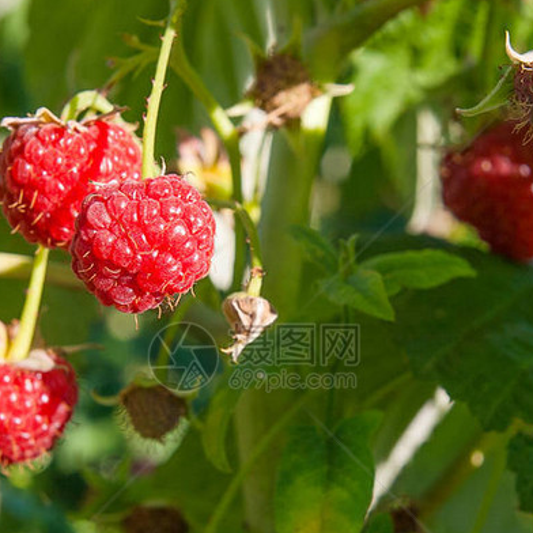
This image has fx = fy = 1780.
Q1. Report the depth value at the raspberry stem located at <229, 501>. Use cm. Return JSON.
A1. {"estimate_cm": 26.1}

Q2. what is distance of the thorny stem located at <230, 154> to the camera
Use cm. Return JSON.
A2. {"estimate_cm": 25.2}

